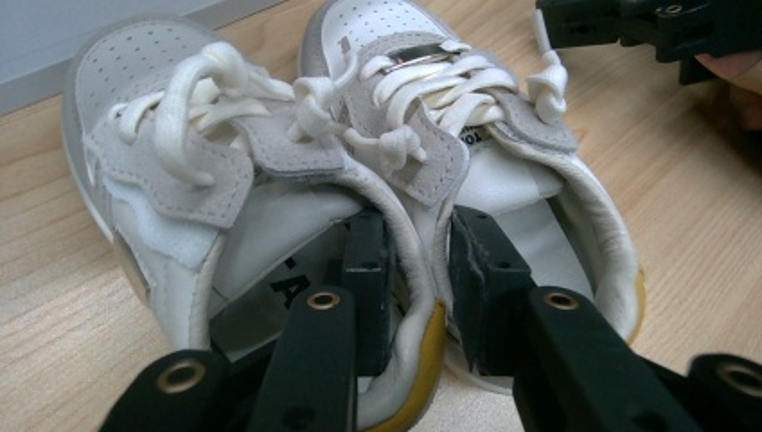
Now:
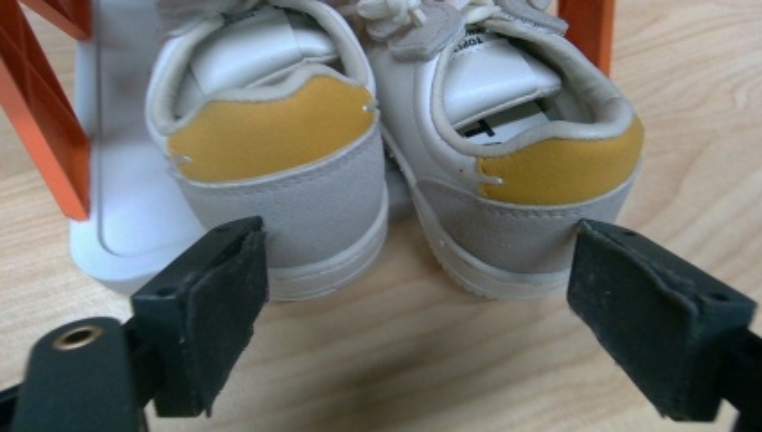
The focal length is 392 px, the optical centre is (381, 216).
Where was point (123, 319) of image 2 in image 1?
out of view
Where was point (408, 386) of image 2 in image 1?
hidden
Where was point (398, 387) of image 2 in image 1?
hidden
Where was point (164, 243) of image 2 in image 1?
out of view
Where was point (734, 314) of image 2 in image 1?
on the gripper
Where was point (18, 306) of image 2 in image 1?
out of view
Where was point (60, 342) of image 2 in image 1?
on the gripper
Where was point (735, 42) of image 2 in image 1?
out of view
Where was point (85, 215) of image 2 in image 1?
out of view
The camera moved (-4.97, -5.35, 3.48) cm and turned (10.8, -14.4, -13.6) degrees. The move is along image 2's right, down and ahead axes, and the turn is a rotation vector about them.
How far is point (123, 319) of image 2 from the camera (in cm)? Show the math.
Match in image 1: out of view, so can't triangulate
Depth ≈ 13.7 cm
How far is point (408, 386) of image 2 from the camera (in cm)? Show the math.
Match in image 1: hidden, so can't triangulate
Depth ≈ 13.1 cm
